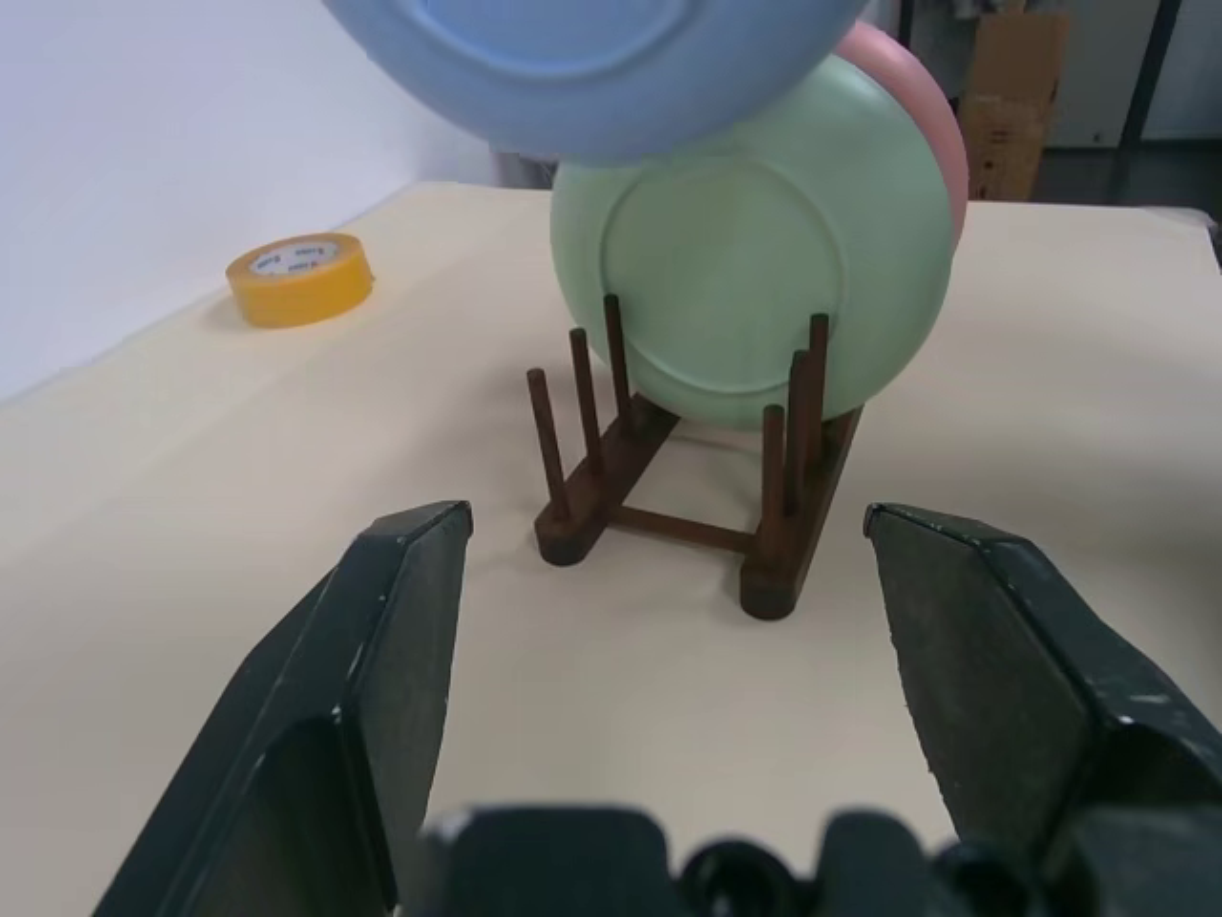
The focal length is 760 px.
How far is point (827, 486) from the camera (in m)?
0.325
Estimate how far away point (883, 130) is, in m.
0.262
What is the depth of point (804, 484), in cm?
30.8
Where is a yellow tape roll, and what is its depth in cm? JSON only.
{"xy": [300, 277], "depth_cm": 55.6}
